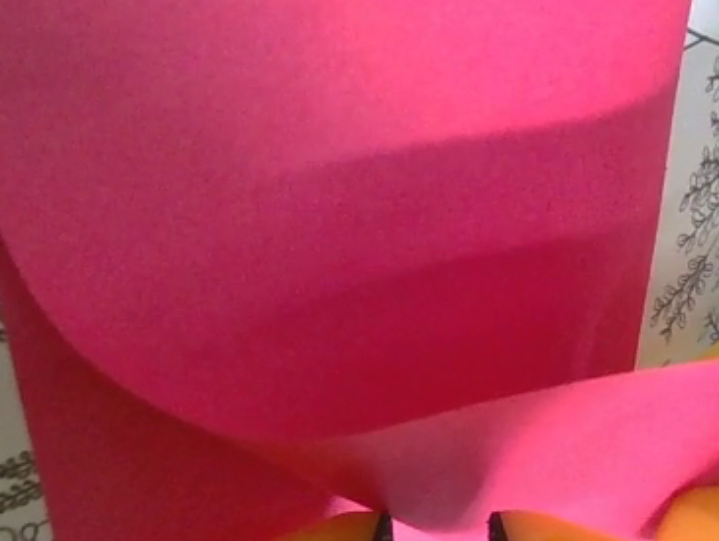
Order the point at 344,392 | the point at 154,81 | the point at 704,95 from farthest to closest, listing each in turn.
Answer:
the point at 704,95, the point at 344,392, the point at 154,81

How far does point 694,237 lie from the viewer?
0.133 metres

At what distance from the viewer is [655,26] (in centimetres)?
10.1

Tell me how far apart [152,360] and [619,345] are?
8.5cm

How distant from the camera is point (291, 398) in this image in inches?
3.34

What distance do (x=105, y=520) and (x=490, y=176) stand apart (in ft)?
0.184

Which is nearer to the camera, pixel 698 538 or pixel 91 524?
pixel 91 524

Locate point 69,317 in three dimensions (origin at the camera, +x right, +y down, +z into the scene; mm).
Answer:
(-24, 4, 67)

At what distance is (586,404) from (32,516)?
0.207 feet

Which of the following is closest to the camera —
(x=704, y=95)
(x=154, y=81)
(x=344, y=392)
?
(x=154, y=81)

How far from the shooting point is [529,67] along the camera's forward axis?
90mm

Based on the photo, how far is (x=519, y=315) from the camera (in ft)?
0.346

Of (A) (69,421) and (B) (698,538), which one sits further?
(B) (698,538)

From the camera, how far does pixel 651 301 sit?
13.1cm

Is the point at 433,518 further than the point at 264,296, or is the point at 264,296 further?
the point at 433,518

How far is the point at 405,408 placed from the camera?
0.098m

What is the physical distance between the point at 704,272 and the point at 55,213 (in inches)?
4.70

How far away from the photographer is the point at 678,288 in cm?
13.6

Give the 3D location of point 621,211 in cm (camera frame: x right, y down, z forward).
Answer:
(3.9, -0.9, 11.1)

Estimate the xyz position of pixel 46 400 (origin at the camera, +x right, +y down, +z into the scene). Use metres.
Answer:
(-0.027, 0.011, 0.068)

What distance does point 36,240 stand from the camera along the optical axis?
6.3cm

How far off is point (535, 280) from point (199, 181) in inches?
2.09

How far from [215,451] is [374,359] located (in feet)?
0.069
